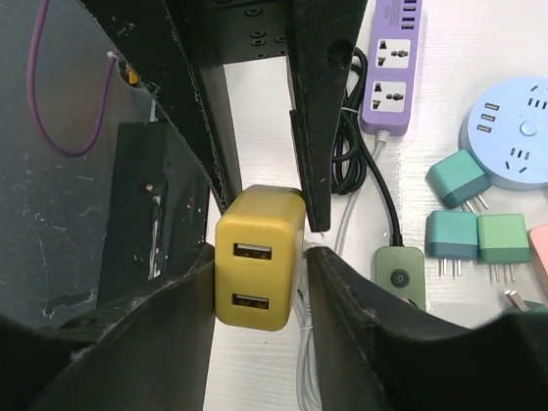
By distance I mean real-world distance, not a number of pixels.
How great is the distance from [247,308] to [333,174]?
0.30 m

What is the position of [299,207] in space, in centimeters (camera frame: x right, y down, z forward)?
(0.9, 0.1, 13.9)

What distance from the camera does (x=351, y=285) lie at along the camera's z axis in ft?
0.32

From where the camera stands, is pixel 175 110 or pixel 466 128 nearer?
pixel 175 110

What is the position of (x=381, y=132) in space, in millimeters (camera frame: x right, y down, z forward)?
(114, -77, 407)

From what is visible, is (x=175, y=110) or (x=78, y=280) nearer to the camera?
(x=175, y=110)

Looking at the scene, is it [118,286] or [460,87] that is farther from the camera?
[118,286]

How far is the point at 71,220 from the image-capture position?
0.49 meters

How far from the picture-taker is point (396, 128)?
0.40 meters

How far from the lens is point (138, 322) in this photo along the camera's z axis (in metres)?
0.07

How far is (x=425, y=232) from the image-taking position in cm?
39.0

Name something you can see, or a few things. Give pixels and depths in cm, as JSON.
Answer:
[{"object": "blue round socket", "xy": [529, 130], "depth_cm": 36.0}]

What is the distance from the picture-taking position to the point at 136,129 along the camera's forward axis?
1.625 ft

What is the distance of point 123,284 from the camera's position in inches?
18.08

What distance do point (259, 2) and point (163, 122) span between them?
0.39 meters

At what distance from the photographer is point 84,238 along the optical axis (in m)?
0.48

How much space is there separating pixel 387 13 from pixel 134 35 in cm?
39.0

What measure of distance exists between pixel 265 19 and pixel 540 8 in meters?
0.42
